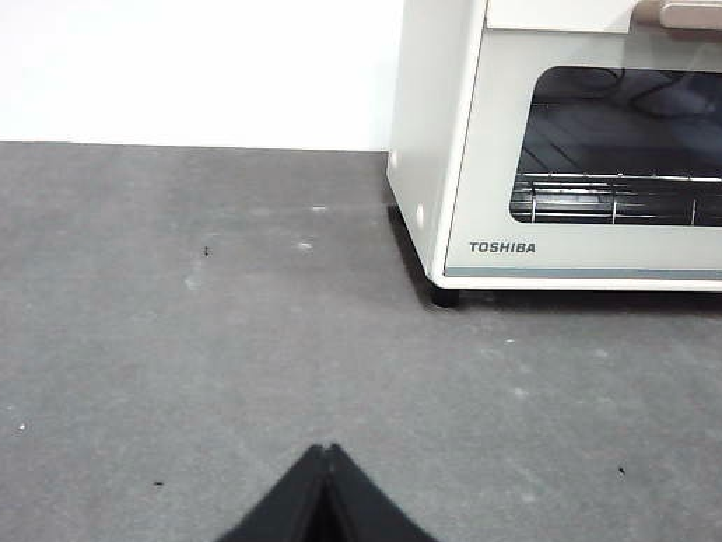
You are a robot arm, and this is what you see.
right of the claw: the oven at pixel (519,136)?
Yes.
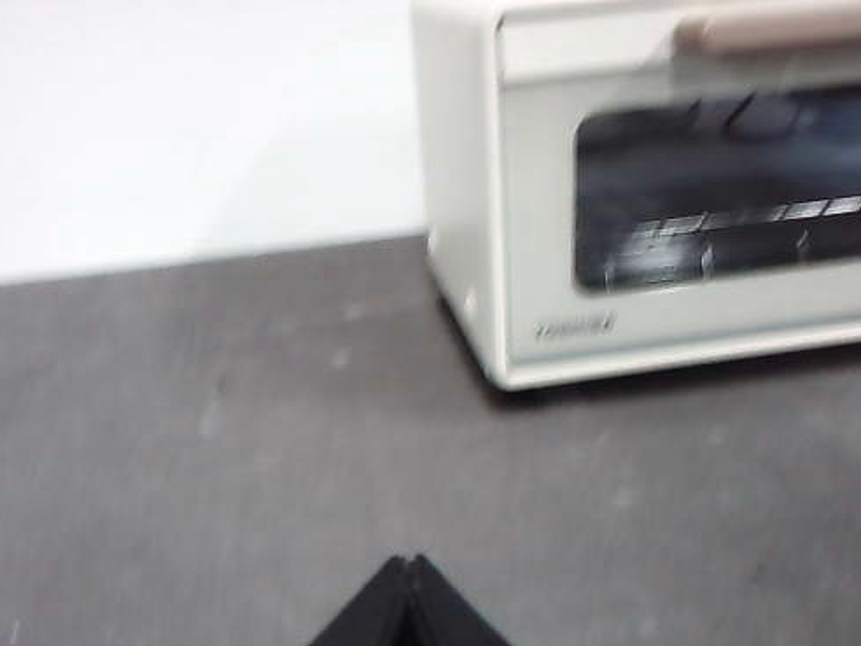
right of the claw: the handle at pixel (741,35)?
Yes.
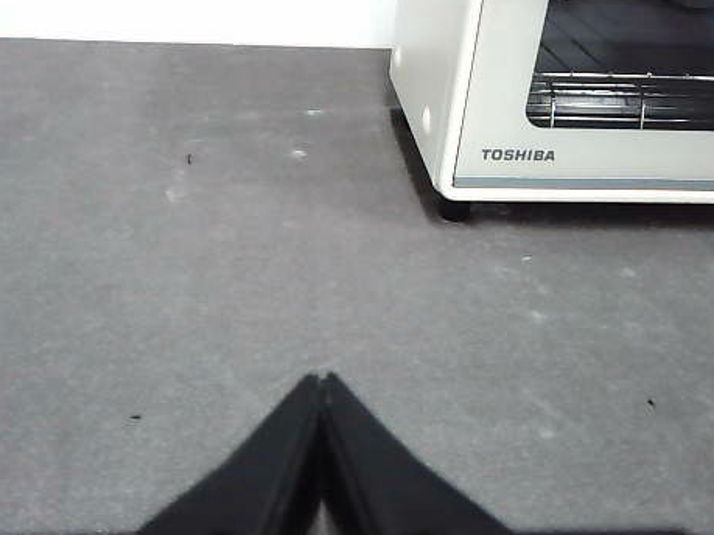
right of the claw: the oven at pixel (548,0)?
Yes.
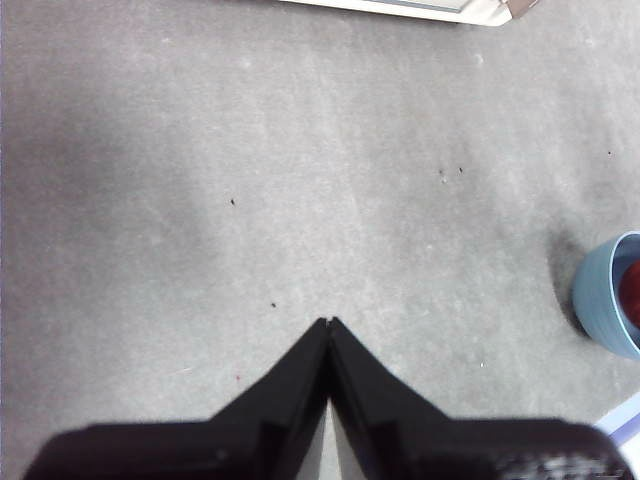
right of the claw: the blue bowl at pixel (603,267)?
Yes.
